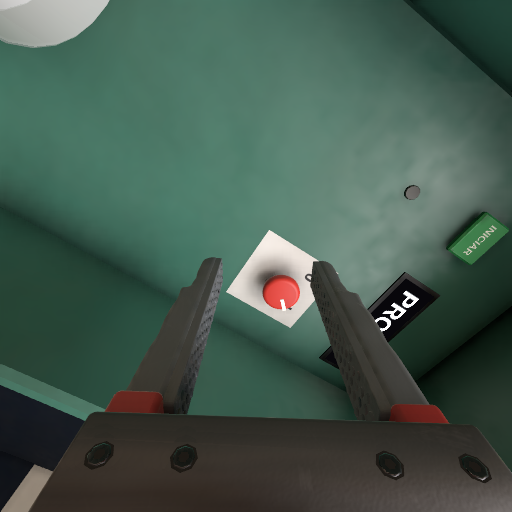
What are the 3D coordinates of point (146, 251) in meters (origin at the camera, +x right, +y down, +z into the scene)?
(-0.104, -0.004, 0.264)

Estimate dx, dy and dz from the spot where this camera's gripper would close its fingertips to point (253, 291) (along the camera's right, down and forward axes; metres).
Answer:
(-0.009, 0.025, 0.107)

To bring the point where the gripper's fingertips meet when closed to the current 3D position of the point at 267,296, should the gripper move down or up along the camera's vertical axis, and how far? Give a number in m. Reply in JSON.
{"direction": "down", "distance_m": 0.027}

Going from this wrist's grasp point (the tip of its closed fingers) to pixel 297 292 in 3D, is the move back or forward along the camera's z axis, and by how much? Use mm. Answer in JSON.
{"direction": "forward", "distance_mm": 79}

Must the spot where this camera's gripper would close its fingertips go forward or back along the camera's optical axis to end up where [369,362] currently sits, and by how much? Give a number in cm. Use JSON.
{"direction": "back", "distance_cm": 8.0}

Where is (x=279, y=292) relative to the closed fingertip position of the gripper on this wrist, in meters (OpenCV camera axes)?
(0.014, 0.023, 0.080)

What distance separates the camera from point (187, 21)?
7.48 inches

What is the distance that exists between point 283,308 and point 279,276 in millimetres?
31

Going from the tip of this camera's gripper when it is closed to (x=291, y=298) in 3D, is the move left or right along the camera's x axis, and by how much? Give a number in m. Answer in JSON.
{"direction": "right", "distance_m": 0.025}

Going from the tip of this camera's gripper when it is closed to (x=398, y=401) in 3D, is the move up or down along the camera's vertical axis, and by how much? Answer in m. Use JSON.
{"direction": "down", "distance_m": 0.029}

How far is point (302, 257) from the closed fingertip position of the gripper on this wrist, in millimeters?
97

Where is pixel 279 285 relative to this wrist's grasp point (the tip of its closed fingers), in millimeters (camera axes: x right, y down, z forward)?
(14, 16, 77)

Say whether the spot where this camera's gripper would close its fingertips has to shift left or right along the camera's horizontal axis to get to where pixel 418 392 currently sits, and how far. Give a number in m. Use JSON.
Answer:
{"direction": "right", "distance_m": 0.039}

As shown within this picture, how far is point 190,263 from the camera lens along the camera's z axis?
267mm

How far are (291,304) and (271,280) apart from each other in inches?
1.17

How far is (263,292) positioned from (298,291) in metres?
0.031

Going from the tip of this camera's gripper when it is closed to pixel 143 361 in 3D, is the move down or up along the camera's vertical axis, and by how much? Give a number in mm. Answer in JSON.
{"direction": "down", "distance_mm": 23}

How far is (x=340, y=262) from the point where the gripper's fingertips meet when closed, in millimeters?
115

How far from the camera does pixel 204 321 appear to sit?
0.112 metres

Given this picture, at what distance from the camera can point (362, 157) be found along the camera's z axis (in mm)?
219
